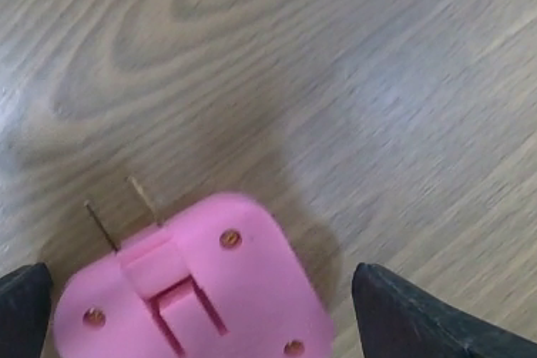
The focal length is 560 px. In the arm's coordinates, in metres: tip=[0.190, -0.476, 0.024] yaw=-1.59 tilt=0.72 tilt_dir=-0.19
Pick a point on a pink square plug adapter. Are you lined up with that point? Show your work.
Pink square plug adapter: at (195, 325)
Spot straight below the gripper: (201, 274)
Offset right in the image ≈ -0.002 m
Offset up in the image ≈ -0.011 m
Image right, in the arm's axes = (cos(yaw), sin(yaw)) = (cos(-1.59), sin(-1.59)) = (-0.019, -1.000)
Image up, in the arm's axes = (-sin(yaw), cos(yaw)) = (1.000, -0.019)
Move = offset right × image right + offset up × image up = -0.002 × (-0.019, -1.000) + (-0.011) × (1.000, -0.019) = (-0.011, 0.002) m
New position = tip + move = (0.190, -0.476) + (-0.011, 0.002) = (0.179, -0.474) m
Distance to move = √((-0.011)² + 0.002²) = 0.011 m
Lined up (within 0.02 m)? 0.011 < 0.02, so yes
